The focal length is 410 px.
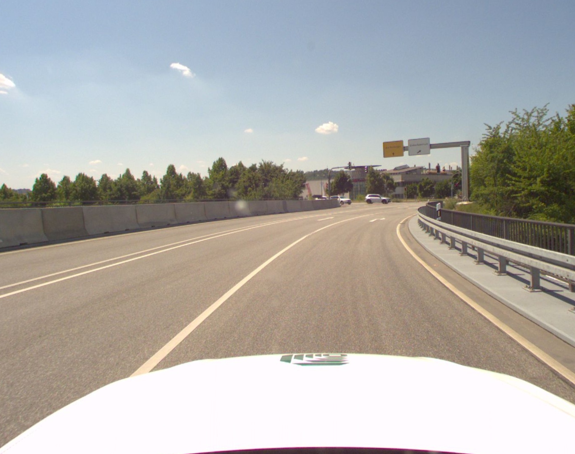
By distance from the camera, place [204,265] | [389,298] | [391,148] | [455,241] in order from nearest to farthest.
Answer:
[389,298] < [204,265] < [455,241] < [391,148]

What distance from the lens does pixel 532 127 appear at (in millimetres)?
36804

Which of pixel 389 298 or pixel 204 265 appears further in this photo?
pixel 204 265

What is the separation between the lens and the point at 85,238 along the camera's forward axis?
15957 millimetres

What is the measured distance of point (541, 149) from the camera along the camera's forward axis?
3259cm

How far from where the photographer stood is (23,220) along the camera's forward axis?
13.4 m

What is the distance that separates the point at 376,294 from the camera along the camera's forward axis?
675cm

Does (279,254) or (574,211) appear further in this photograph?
(574,211)

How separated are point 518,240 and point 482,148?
1380 inches

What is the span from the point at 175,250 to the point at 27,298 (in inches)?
236

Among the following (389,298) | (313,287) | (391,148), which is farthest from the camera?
(391,148)

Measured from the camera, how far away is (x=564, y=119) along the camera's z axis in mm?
33775

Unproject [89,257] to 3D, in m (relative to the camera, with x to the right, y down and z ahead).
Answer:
(-5.28, 0.78, 11.39)

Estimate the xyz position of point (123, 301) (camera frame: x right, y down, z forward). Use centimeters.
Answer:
(-247, 110, 647)

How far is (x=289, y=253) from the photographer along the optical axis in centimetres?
1195

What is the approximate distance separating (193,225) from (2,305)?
16971 mm

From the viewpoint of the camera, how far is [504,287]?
21.7 feet

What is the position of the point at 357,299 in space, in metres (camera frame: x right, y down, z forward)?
(1.10, 1.10, 6.43)

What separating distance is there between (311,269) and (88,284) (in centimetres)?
440

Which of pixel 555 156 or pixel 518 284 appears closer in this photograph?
pixel 518 284

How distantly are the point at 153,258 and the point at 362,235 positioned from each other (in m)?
9.16

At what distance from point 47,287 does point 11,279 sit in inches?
55.9

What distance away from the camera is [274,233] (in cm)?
1829
